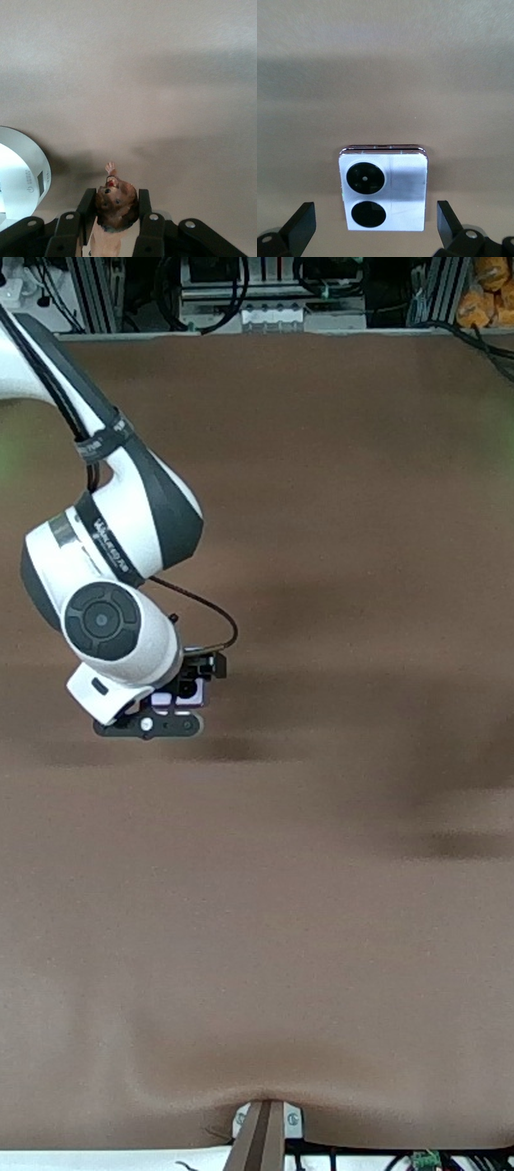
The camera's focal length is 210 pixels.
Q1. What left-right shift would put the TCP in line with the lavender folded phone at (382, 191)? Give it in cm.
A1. Right by 0.5 centimeters

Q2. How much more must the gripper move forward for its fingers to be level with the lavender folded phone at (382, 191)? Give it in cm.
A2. 1.3 centimeters

